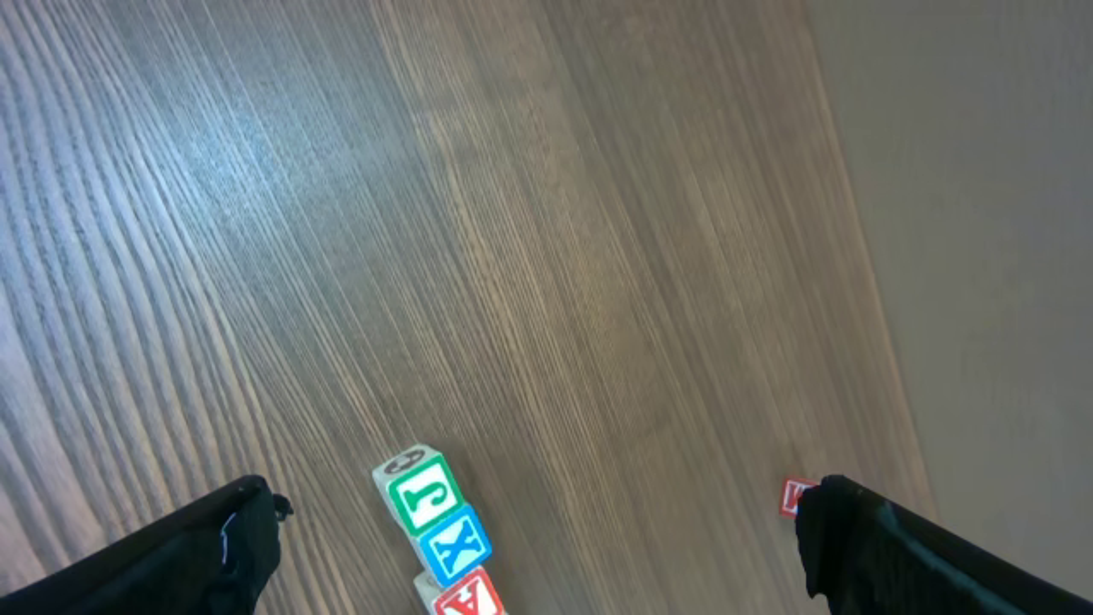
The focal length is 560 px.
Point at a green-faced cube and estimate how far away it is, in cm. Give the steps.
Position in the image: (419, 489)
Edges: (400, 455), (438, 522)
Apparent size = sqrt((438 - 400)^2 + (522 - 455)^2) = 77 px
True size: about 3.7 cm
Distance from the camera = focal length * true size / apparent size = 560 * 3.7 / 77 = 26.9 cm
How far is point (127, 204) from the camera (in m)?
0.232
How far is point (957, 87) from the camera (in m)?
0.408
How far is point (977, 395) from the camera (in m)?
0.474
